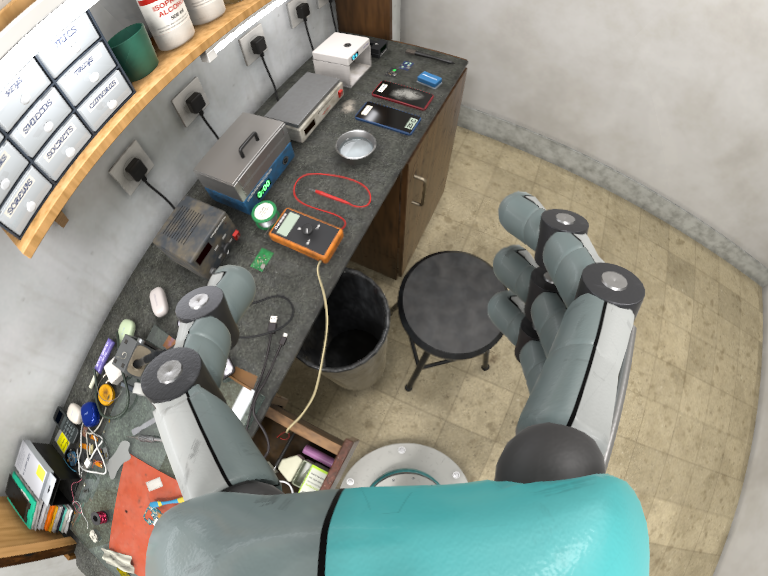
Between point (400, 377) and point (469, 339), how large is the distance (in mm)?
482

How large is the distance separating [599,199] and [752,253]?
1054mm

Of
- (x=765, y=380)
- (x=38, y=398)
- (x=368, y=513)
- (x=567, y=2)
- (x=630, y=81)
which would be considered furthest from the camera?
(x=765, y=380)

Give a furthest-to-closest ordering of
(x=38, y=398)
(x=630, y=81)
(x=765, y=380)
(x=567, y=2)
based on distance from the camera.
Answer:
(x=765, y=380) > (x=630, y=81) > (x=567, y=2) > (x=38, y=398)

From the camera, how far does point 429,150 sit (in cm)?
98.0

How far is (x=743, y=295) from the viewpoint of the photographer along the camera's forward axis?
4.715 ft

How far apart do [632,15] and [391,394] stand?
5.587 ft

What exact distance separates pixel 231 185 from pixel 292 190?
15.4 centimetres

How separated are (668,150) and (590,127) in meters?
0.397

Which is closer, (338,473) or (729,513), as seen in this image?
(338,473)

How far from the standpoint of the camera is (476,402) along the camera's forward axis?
1315mm

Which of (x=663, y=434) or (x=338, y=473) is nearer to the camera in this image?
(x=338, y=473)

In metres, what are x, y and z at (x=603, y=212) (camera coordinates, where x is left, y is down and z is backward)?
(-1.111, -0.382, -1.625)

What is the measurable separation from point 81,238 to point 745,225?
2.590m

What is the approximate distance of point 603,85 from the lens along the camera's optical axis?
1.206 meters

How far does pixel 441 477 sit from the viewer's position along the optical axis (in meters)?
1.174

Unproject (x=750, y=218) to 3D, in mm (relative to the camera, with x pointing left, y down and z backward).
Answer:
(-1879, -356, -1212)

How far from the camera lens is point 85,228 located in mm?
544

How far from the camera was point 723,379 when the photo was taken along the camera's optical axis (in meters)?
1.277

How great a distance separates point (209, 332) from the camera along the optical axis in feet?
0.307

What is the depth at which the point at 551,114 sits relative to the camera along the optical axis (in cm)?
148.5

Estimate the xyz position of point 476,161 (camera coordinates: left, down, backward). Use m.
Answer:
(-0.461, -0.630, -1.735)
